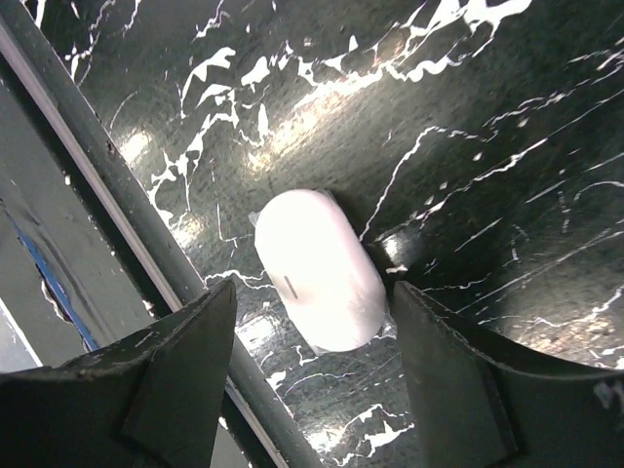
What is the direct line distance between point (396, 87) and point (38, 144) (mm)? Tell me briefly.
roughly 208 mm
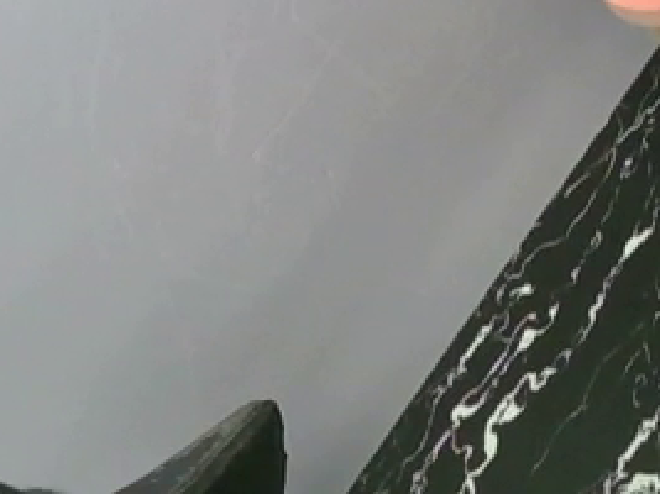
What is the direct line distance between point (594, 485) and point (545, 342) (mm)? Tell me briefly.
roughly 135 mm
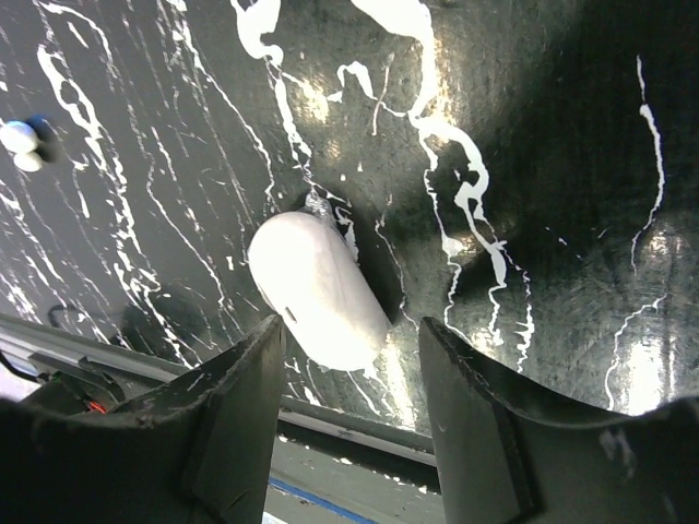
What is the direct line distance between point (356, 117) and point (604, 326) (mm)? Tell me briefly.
roughly 98 mm
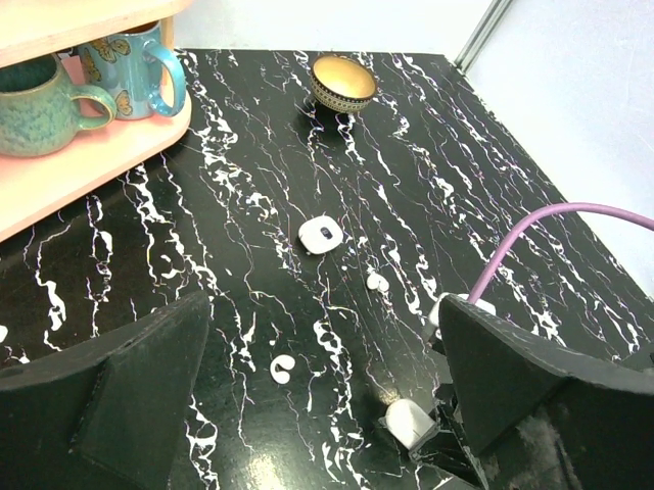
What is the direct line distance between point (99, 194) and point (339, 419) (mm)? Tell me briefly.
roughly 365 mm
